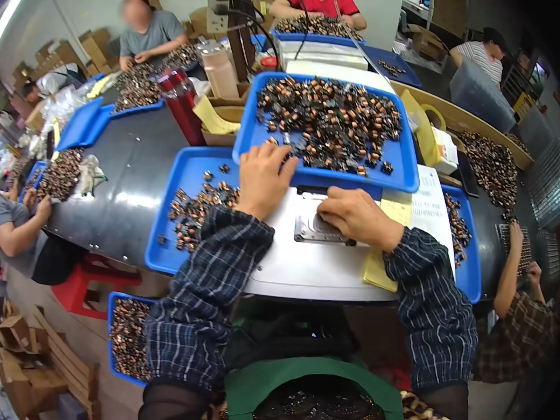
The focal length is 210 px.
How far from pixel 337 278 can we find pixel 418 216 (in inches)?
7.41

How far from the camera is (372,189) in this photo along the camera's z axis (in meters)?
0.34

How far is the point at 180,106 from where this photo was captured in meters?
0.43

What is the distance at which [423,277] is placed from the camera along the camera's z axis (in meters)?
0.22

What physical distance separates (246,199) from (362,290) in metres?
0.21

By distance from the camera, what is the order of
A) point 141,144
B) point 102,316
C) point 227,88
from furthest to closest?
point 102,316 > point 141,144 > point 227,88

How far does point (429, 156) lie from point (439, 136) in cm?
8.3

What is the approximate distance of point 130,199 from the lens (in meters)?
0.51

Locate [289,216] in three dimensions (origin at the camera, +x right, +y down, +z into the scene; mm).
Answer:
(14, 9, 331)

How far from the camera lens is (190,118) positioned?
46.1cm

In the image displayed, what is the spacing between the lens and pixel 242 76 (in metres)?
0.56

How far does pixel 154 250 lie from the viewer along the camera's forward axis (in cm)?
42.1

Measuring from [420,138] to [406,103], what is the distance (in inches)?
5.42

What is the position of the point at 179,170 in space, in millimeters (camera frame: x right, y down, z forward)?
(-264, -107, 514)

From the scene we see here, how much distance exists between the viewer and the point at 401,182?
338 millimetres

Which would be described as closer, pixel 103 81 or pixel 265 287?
pixel 265 287

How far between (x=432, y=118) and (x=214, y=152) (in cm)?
71.2

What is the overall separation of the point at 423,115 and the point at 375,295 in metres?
0.55

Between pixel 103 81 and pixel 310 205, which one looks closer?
pixel 310 205

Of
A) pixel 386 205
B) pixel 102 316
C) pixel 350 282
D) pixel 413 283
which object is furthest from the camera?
pixel 102 316

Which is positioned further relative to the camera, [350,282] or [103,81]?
[103,81]

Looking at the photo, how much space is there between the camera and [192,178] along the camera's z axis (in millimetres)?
507

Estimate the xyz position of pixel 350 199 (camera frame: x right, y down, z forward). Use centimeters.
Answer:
(9.0, -1.4, 26.1)
